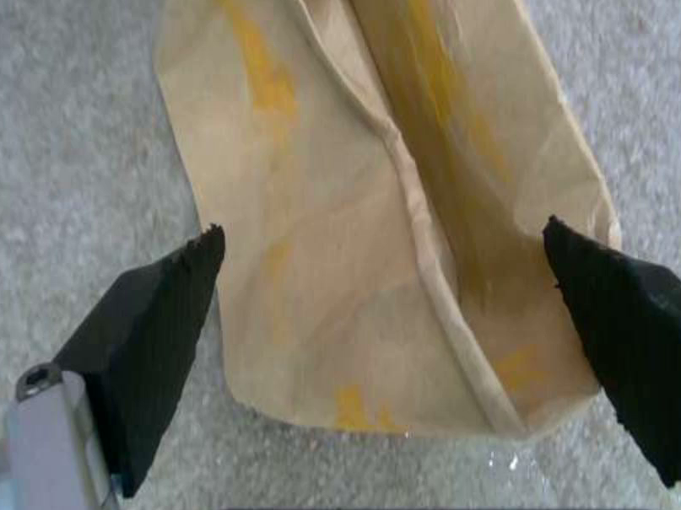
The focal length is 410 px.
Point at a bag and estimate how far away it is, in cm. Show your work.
Position in the image: (381, 142)
Edges: (192, 188), (606, 188)
Size in the image = 606 - 192 = 414 px
Real size ≈ 14.0 cm
Distance = focal length · real size / size in the image = 410 · 14.0 / 414 = 13.9 cm
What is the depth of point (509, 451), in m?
0.163
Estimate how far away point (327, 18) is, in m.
0.177
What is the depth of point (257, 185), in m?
0.151
